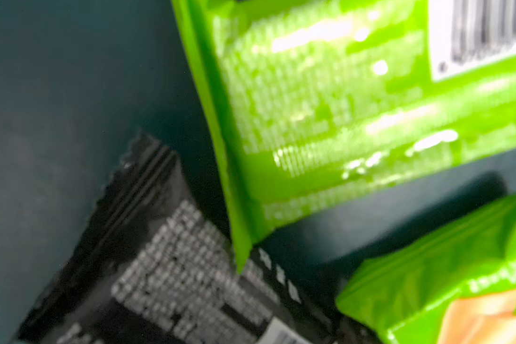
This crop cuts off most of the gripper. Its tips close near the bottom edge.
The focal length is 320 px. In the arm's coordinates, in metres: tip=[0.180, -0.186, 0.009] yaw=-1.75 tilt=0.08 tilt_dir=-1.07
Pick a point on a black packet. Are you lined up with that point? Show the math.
Black packet: at (183, 319)
Going straight down, the gripper lands at: (225, 331)
Offset right in the picture ≈ -0.010 m
Offset up in the picture ≈ 0.025 m
Picture right, in the arm's axes = (cos(yaw), sin(yaw)) = (cos(-1.75), sin(-1.75)) = (-0.178, -0.984)
Picture up, in the arm's axes = (-sin(yaw), cos(yaw)) = (0.984, -0.178)
Move = offset right × picture right + offset up × picture up = -0.010 × (-0.178, -0.984) + 0.025 × (0.984, -0.178) = (0.026, 0.005) m
Target = tip + move = (0.180, -0.186) + (0.026, 0.005) = (0.206, -0.181) m
Length of the move = √(0.026² + 0.005²) = 0.026 m
Lined up (within 0.02 m)? 0.026 ≥ 0.02, so no
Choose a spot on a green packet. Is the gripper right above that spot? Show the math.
Green packet: at (365, 74)
Going straight down, the gripper lands at: (225, 331)
Offset right in the picture ≈ 0.023 m
Offset up in the picture ≈ 0.073 m
Picture right, in the arm's axes = (cos(yaw), sin(yaw)) = (cos(-1.75), sin(-1.75)) = (-0.178, -0.984)
Picture up, in the arm's axes = (-sin(yaw), cos(yaw)) = (0.984, -0.178)
Move = offset right × picture right + offset up × picture up = 0.023 × (-0.178, -0.984) + 0.073 × (0.984, -0.178) = (0.068, -0.036) m
Target = tip + move = (0.180, -0.186) + (0.068, -0.036) = (0.248, -0.222) m
Length of the move = √(0.068² + (-0.036)²) = 0.077 m
Lined up (within 0.02 m)? 0.077 ≥ 0.02, so no
